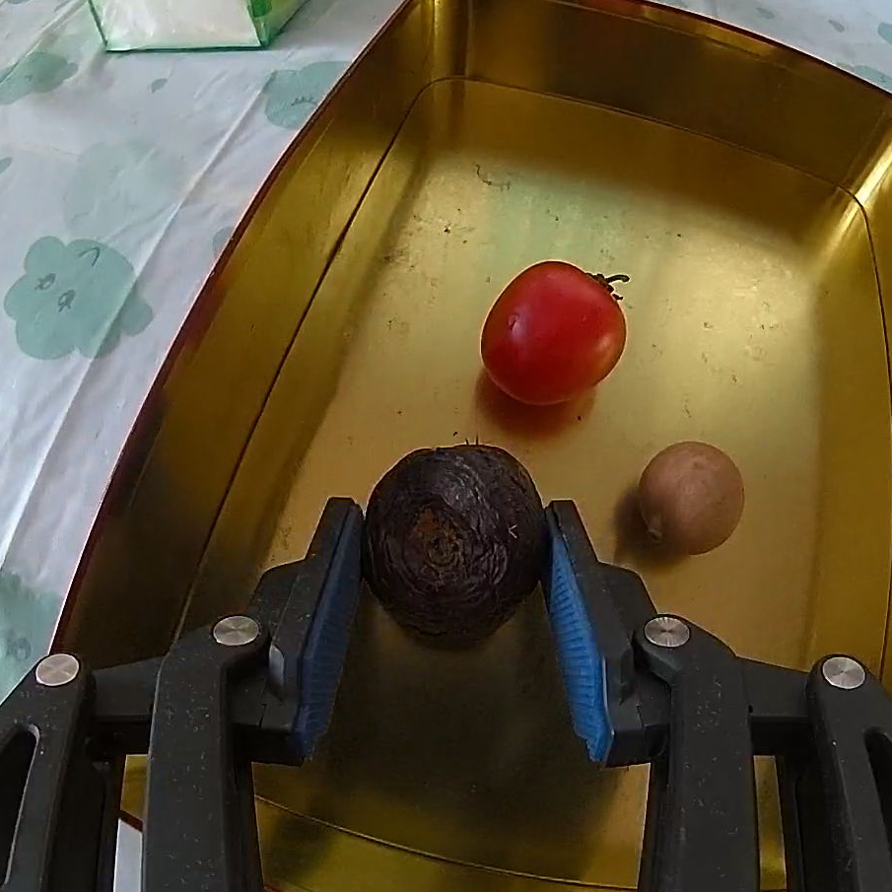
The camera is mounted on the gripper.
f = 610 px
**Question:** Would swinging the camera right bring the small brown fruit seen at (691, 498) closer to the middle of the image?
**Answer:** Yes

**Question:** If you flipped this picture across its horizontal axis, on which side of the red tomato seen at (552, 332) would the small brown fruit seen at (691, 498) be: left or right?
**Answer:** Right

